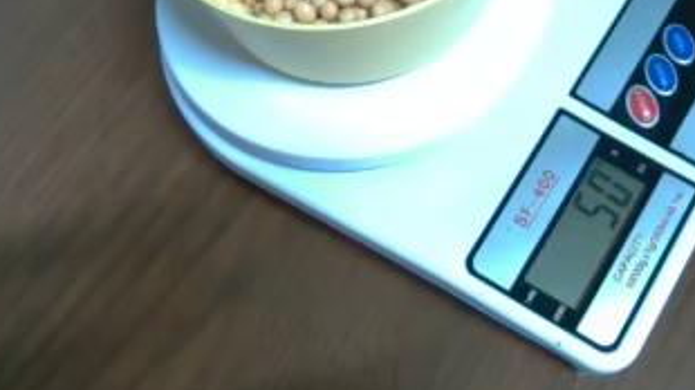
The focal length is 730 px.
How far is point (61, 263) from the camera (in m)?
0.272
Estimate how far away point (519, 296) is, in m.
0.235
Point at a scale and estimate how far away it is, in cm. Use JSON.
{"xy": [525, 166], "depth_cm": 24.7}
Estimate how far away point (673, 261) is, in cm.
23.8
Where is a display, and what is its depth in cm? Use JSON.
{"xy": [606, 198], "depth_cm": 24.3}
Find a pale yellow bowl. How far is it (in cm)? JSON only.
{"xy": [371, 50], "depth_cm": 21.4}
